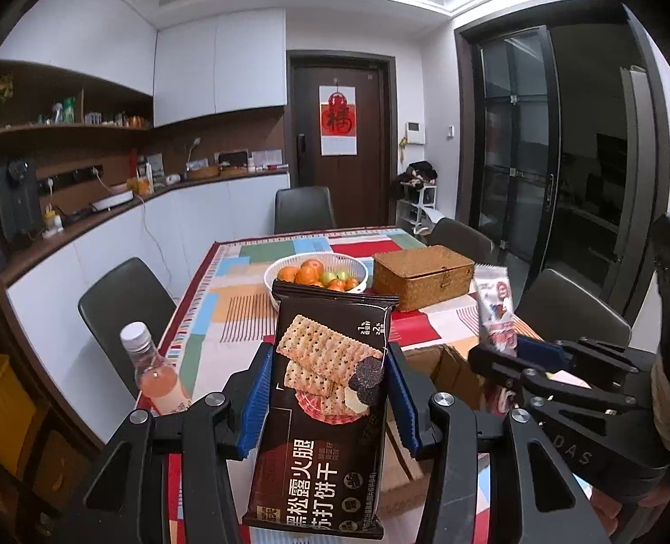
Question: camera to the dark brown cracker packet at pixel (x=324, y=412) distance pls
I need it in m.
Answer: Approximately 0.093 m.

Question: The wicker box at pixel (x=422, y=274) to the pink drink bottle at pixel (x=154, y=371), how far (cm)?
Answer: My estimate is 55.6 cm.

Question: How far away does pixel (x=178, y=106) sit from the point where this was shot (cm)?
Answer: I'd estimate 142.1 cm.

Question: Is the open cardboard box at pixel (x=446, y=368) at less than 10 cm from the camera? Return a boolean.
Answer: False

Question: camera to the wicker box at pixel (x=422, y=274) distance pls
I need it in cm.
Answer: It's 59.9 cm away.

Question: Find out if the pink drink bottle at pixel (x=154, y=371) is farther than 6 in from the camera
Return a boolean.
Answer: True

